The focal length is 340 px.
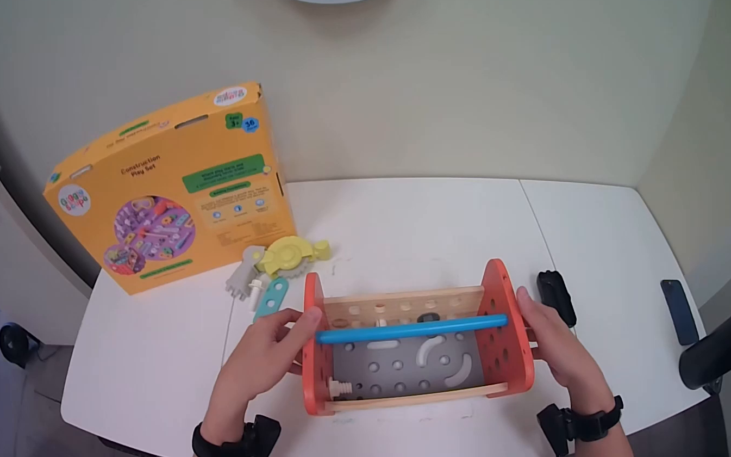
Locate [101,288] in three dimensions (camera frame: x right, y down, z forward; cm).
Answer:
(-60.4, 11.6, 57.9)

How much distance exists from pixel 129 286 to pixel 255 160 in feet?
1.29

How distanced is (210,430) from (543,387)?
18.29 inches

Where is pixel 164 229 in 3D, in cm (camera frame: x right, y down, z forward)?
(-34.9, -0.7, 50.7)

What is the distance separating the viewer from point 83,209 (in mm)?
407

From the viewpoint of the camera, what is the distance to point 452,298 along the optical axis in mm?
456

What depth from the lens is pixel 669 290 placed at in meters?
0.53

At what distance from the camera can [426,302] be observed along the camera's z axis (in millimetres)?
455

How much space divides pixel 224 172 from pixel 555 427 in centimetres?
58.1

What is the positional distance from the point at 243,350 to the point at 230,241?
0.998 feet

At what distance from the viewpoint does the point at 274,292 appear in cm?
56.7

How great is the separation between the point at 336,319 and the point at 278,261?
0.17m

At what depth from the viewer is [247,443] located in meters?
0.31

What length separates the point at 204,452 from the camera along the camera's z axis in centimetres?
27.0

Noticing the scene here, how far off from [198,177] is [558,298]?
63.9 cm

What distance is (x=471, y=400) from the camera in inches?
16.65

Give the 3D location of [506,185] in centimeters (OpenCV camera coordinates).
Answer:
(32.5, -10.5, 72.7)

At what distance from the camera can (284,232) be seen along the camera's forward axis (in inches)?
23.47
